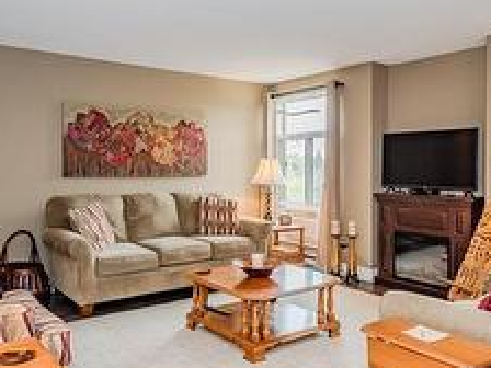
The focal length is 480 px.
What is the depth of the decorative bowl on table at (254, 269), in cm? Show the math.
Opposite edges: (236, 263), (278, 265)
Physical span ≈ 29.8 cm
Apparent span = sqrt((278 - 236)^2 + (265 - 263)^2) = 42 px
Depth = focal length * physical span / apparent span = 480 * 29.8 / 42 = 340.6 cm
